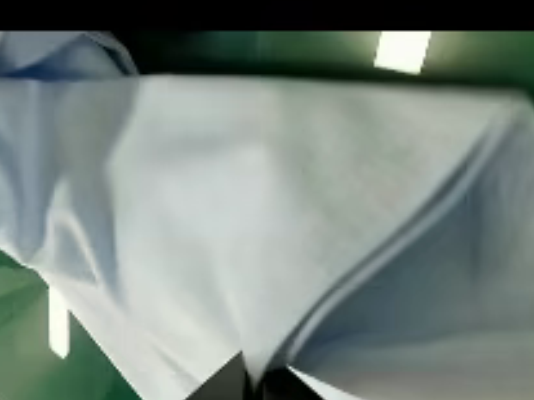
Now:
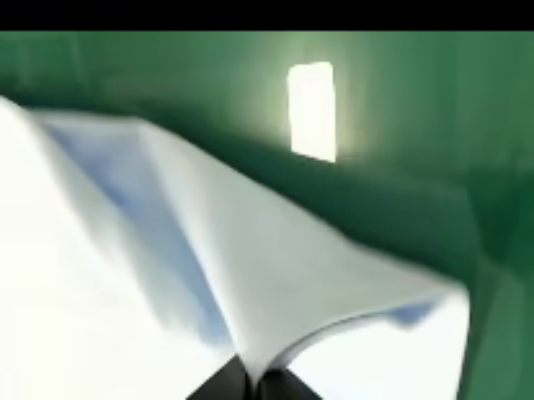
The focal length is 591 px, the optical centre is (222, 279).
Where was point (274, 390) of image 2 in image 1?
on the gripper
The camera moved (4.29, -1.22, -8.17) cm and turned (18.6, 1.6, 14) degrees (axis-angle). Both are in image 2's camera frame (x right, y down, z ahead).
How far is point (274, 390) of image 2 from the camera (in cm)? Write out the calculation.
Same point in image 1: it moves with the camera, so can't triangulate
Estimated depth ≈ 13.9 cm
